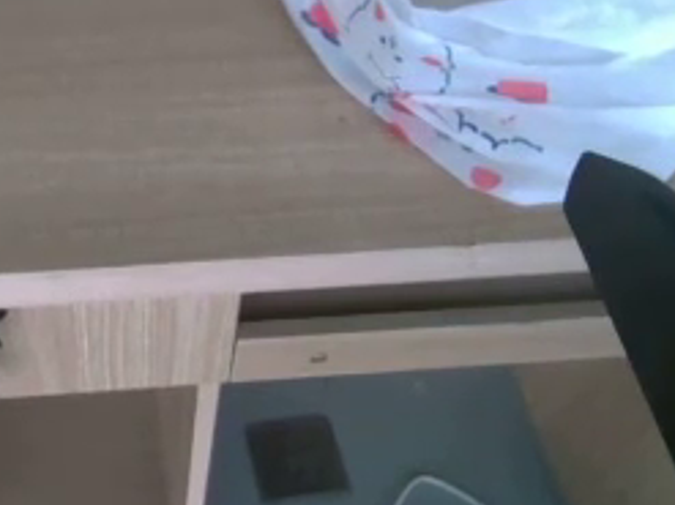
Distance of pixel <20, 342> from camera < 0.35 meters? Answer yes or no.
No.
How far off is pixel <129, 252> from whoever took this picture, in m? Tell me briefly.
Approximately 0.457 meters.
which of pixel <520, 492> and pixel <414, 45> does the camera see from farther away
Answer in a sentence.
The more distant is pixel <520, 492>.
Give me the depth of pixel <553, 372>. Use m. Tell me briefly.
1.162 meters or so.
